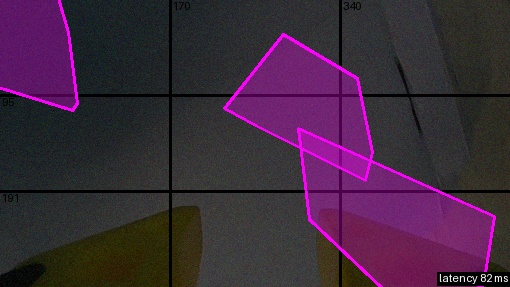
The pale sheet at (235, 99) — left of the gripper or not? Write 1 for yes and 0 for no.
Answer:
1
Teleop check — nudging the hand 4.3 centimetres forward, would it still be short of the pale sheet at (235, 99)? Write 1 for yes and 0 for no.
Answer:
1
